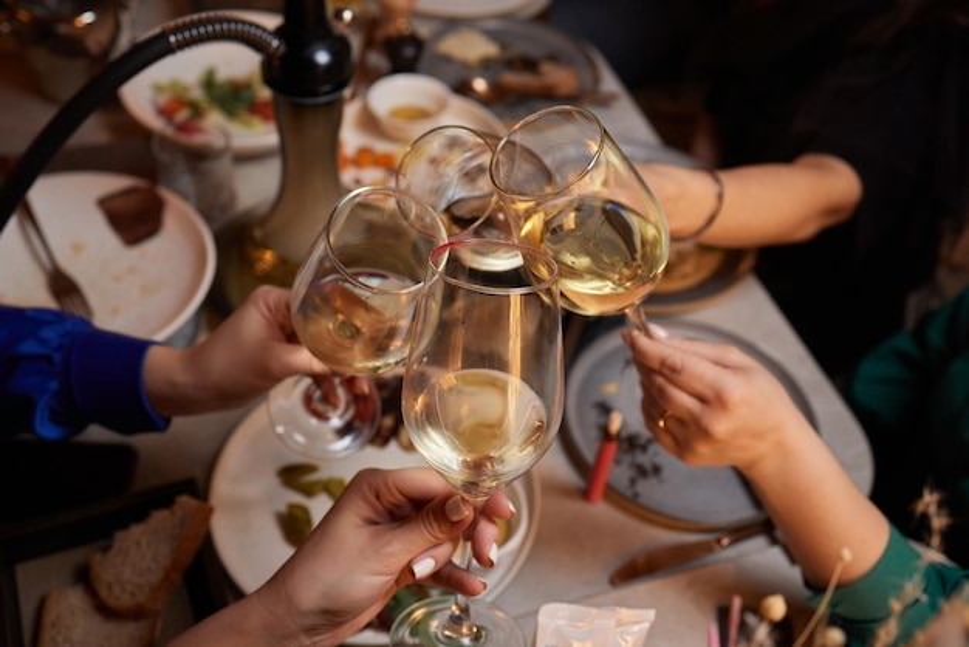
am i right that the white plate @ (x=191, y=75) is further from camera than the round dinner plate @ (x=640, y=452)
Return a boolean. True
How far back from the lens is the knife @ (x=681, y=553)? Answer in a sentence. Relative to the camera, the knife @ (x=681, y=553) sits at a depth of 1.34 meters.
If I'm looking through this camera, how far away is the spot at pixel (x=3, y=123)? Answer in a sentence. The photo places the spot at pixel (x=3, y=123) at a depth of 1.71 meters.
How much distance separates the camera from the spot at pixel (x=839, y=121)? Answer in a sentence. From where the picture was taken, the spot at pixel (x=839, y=121) is about 1.77 meters away.
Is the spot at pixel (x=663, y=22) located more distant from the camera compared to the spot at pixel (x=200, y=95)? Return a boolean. True
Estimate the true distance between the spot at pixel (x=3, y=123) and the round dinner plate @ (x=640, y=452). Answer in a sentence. distance from the spot at pixel (x=3, y=123) to the round dinner plate @ (x=640, y=452) is roughly 0.90 meters
